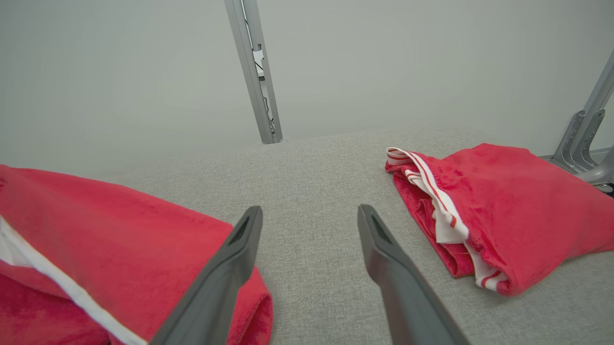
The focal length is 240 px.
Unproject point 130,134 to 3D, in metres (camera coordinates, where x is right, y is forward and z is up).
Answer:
(-0.527, 0.698, 0.171)

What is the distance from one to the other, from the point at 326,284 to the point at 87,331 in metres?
0.162

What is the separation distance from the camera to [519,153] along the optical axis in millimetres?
288

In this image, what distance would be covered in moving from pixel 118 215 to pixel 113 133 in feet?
2.303

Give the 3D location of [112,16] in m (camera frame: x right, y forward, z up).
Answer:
(-0.454, 0.527, 0.413)

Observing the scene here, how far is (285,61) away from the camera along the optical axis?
61.7 cm

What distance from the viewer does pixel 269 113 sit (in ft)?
2.291

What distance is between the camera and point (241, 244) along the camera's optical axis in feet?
0.268

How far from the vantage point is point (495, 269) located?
164 mm

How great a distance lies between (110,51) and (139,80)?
0.086 metres

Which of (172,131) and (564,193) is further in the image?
(172,131)

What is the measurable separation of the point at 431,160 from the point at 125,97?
76.8 cm

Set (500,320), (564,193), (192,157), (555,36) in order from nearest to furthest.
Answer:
(500,320)
(564,193)
(192,157)
(555,36)

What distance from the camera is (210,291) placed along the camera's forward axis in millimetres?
66

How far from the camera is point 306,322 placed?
0.559ft

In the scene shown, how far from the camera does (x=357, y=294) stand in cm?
18.1

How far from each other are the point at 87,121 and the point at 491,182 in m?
0.943

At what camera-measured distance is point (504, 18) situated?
56.2 cm

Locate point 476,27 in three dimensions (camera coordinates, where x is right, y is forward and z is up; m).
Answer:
(0.429, 0.575, 0.416)

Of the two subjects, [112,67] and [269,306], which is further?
[112,67]

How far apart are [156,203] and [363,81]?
62.1 cm

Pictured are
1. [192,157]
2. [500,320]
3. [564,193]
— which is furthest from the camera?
[192,157]

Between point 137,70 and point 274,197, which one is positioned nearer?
point 274,197
